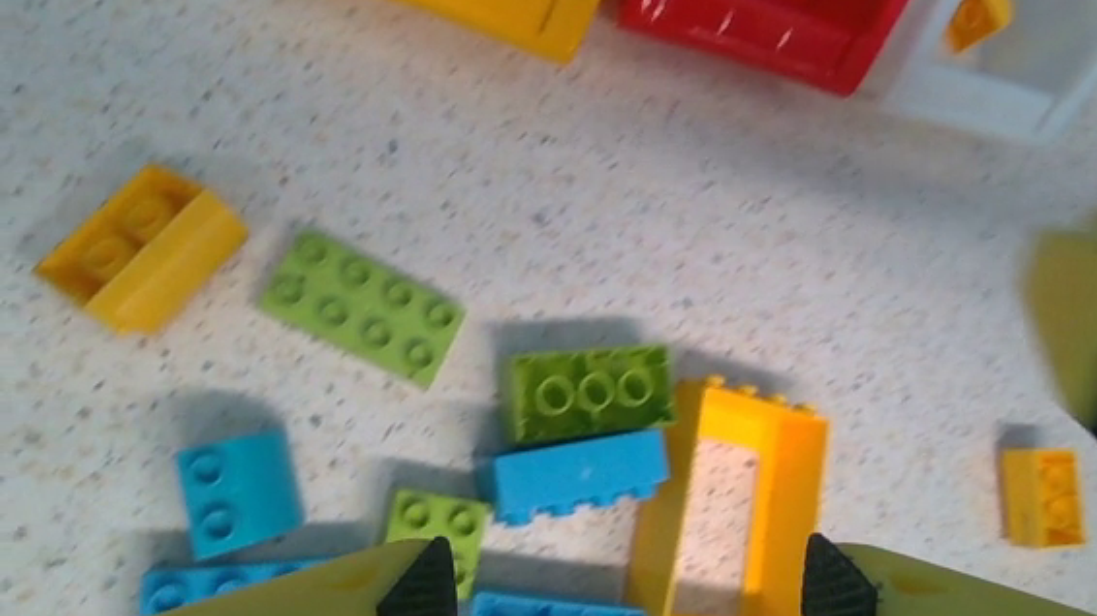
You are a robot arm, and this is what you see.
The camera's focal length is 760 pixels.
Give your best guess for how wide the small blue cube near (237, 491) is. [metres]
Approx. 0.037 metres
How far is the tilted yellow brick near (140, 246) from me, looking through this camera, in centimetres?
Approx. 22.3 centimetres
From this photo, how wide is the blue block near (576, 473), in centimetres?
Approx. 2.1 centimetres
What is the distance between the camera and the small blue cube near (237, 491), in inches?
Approx. 8.6 inches
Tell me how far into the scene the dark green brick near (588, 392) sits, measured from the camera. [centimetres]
Approx. 28.2 centimetres
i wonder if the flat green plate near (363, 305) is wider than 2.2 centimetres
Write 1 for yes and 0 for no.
1
